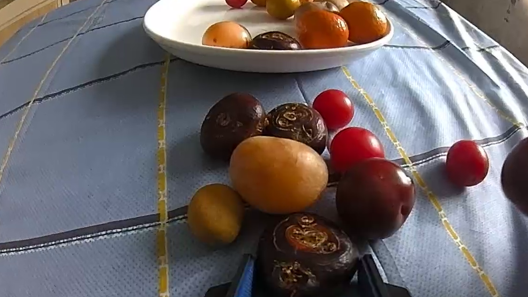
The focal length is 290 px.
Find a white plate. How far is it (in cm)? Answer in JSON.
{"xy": [180, 28], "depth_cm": 25.0}
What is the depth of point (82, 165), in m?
0.150
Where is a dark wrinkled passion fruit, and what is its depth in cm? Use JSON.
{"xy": [307, 258], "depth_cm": 11.5}
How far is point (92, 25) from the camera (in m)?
0.287
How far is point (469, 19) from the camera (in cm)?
125.4
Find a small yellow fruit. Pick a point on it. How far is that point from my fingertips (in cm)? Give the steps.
Where the fingertips would meet: pixel (307, 267), depth ≈ 13.1 cm
Small yellow fruit: pixel (215, 213), depth ≈ 12.2 cm
Ahead = object depth - fingertip depth = 12.2 - 13.1 = -0.9 cm
Right of the fingertips ≈ -4.0 cm
Down from the fingertips ≈ -2.5 cm
Total distance = sqrt(ahead^2 + right^2 + down^2) = sqrt((-0.9)^2 + (-4.0)^2 + (-2.5)^2) = 4.8 cm
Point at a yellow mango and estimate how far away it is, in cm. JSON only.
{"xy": [279, 173], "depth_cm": 12.1}
